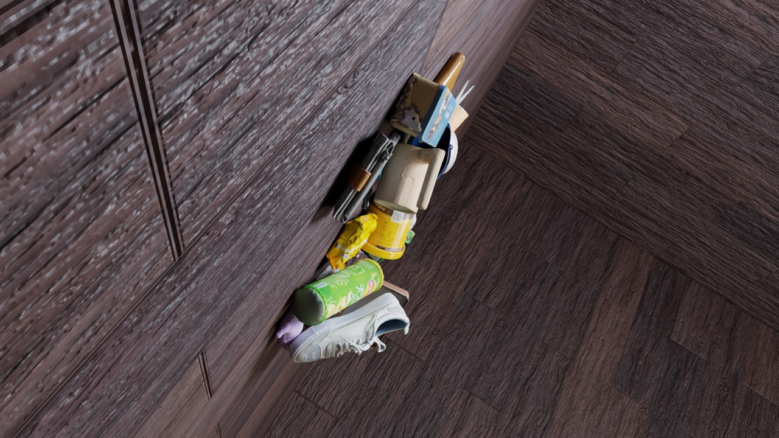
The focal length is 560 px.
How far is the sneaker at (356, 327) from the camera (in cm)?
107.0
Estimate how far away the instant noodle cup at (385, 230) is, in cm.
118.5
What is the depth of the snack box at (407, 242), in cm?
133.5
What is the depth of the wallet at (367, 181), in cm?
77.6
